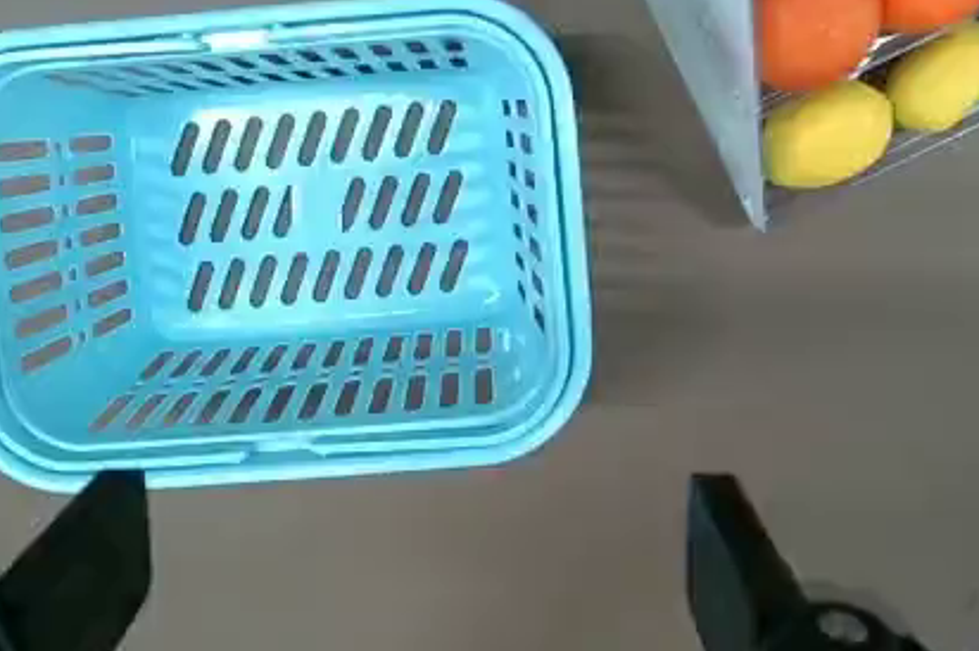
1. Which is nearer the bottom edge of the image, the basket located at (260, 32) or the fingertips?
The fingertips.
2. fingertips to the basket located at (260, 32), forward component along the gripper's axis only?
Approximately 0.302 meters.
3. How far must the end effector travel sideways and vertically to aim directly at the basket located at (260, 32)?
Left 0.099 meters, then up 0.089 meters.
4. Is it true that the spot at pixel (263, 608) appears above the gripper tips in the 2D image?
No.
